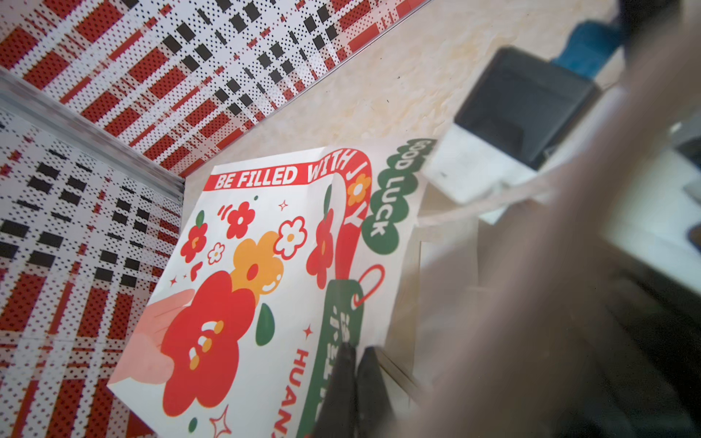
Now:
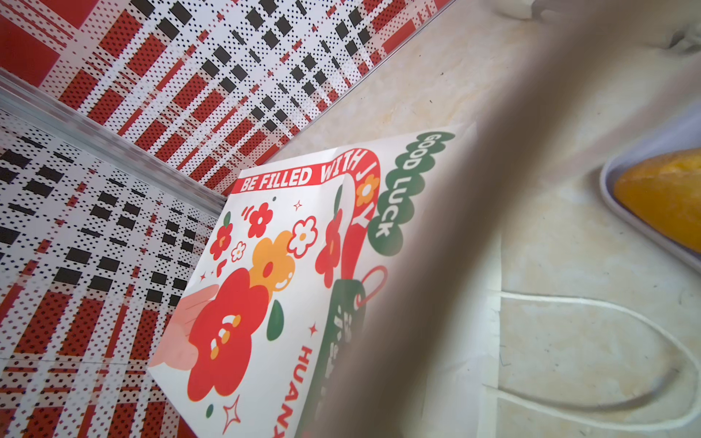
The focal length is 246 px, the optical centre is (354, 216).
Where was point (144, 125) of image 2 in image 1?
[92, 95]
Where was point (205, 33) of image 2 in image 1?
[168, 7]
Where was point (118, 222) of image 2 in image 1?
[61, 197]
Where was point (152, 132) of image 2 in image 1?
[102, 104]
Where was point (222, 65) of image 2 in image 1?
[185, 42]
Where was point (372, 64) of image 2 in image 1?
[338, 60]
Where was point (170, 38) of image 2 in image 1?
[128, 7]
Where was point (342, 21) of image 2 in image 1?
[310, 15]
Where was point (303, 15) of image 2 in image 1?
[273, 4]
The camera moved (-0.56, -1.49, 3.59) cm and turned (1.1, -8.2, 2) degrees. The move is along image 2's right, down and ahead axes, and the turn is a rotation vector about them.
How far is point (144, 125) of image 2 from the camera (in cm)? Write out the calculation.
In image 1: (92, 95)
Lens distortion: small, but non-square pixels can throw off triangulation
Depth by eye ≈ 45.4 cm
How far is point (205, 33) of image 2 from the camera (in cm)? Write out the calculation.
In image 1: (168, 7)
Lens distortion: small, but non-square pixels can throw off triangulation
Depth by eye ≈ 39.5 cm
